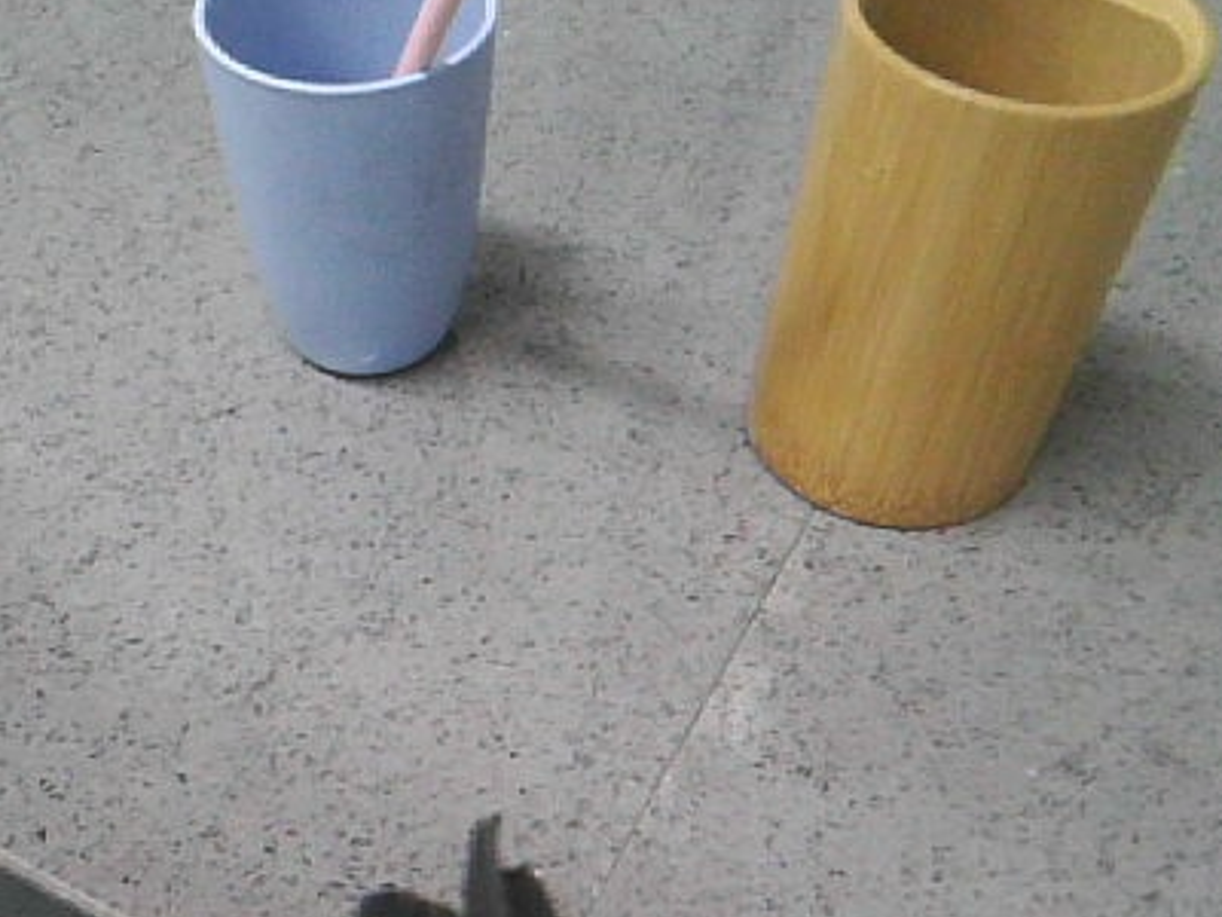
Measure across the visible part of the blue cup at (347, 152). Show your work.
True span ~ 7.0 cm
Edge pixels: (229, 178), (483, 124)
Apparent span = sqrt((483 - 229)**2 + (178 - 124)**2) = 260 px
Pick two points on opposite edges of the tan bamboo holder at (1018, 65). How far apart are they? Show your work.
True span ~ 7.6 cm
Edge pixels: (811, 156), (1106, 289)
Apparent span = sqrt((1106 - 811)**2 + (289 - 156)**2) = 324 px
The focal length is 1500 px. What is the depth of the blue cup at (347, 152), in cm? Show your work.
Distance from the camera = focal length * true span / apparent span = 1500 * 7.0 / 260 = 40.4 cm
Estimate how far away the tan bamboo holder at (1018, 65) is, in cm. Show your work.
Distance from the camera = focal length * true span / apparent span = 1500 * 7.6 / 324 = 35.2 cm
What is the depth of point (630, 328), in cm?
47.0
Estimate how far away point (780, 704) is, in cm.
37.9
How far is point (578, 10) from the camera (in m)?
0.59
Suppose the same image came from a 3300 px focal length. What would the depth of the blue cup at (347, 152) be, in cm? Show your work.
Distance from the camera = focal length * true span / apparent span = 3300 * 7.0 / 260 = 88.8 cm
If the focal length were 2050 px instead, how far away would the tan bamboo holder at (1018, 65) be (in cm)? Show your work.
Distance from the camera = focal length * true span / apparent span = 2050 * 7.6 / 324 = 48.1 cm
